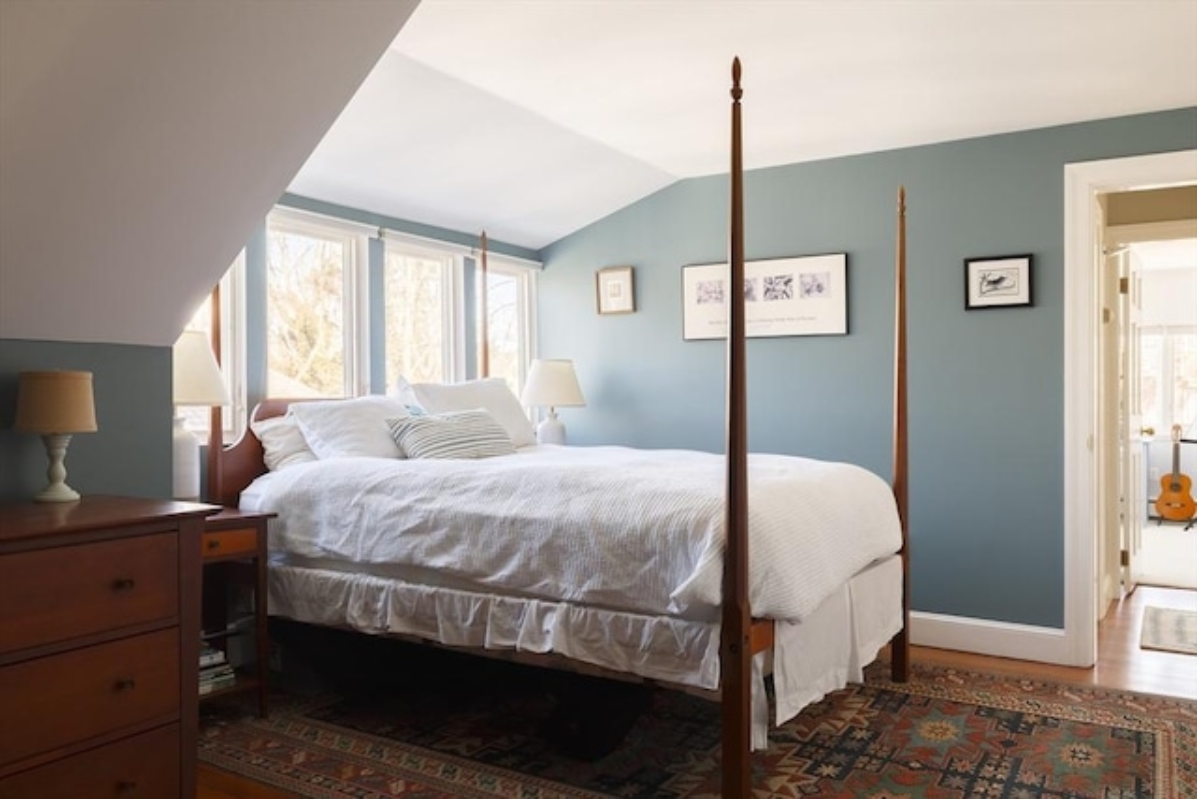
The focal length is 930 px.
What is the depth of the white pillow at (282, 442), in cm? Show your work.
Opposite edges: (272, 417), (290, 464)
True span ≈ 20.4 cm
Apparent span = sqrt((290 - 272)^2 + (464 - 417)^2) = 50 px
Distance = focal length * true span / apparent span = 930 * 20.4 / 50 = 379.4 cm
